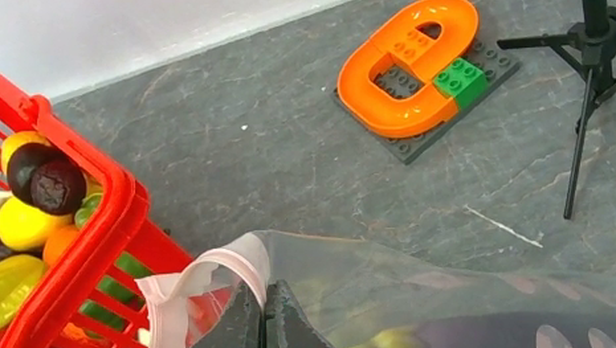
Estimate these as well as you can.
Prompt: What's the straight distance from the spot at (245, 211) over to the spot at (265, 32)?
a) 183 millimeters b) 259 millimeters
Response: b) 259 millimeters

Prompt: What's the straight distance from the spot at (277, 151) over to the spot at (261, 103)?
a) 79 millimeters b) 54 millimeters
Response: a) 79 millimeters

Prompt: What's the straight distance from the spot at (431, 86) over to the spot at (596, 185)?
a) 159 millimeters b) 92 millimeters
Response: a) 159 millimeters

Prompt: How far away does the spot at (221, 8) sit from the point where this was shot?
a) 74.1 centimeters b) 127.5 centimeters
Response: a) 74.1 centimeters

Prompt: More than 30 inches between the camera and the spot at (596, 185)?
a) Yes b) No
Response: b) No

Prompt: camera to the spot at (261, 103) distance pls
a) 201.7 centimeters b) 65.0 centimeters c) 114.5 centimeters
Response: b) 65.0 centimeters

